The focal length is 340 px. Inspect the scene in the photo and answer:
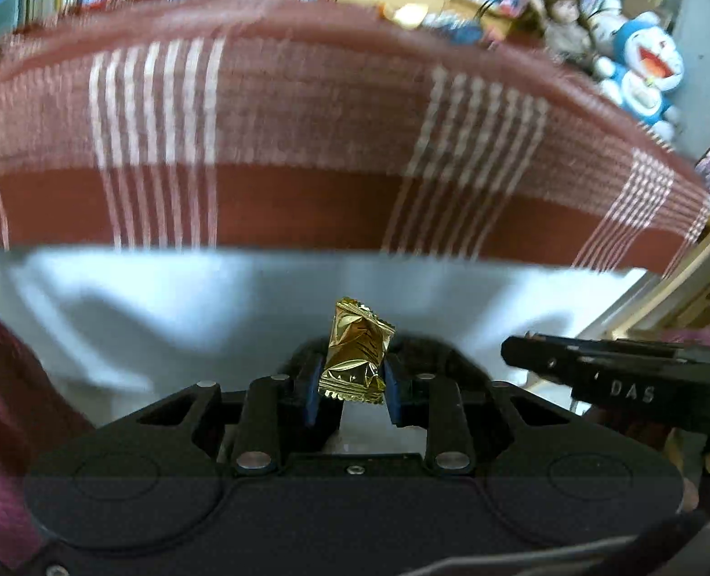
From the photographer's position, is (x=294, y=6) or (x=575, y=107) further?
(x=294, y=6)

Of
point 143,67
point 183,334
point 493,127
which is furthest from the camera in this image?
point 183,334

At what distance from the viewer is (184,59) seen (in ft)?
0.45

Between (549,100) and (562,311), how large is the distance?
1.331ft

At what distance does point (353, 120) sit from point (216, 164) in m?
0.09

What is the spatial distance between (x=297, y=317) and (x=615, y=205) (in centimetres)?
37.6

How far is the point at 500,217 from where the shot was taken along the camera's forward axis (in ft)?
0.80

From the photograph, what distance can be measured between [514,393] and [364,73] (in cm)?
17.1

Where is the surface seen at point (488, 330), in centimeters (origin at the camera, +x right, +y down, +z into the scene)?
(20.4, 6.6, 48.9)

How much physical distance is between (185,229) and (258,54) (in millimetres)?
130

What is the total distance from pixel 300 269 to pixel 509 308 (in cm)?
30.0

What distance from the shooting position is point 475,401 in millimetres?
87

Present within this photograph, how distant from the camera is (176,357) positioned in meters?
0.47

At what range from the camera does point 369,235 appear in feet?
0.81

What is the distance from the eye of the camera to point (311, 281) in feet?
1.19

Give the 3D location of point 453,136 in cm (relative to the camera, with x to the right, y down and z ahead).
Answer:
(6.2, -9.5, 19.1)

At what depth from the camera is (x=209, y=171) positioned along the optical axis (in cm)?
18.8

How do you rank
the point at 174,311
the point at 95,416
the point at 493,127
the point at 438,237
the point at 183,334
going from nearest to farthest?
the point at 493,127 < the point at 438,237 < the point at 174,311 < the point at 183,334 < the point at 95,416

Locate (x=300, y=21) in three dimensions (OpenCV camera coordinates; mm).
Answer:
(-42, -205, 198)

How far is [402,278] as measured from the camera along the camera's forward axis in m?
0.37

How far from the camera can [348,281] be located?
36.7 centimetres

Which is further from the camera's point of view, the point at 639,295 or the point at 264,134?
the point at 639,295

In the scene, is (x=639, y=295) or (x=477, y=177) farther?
(x=639, y=295)
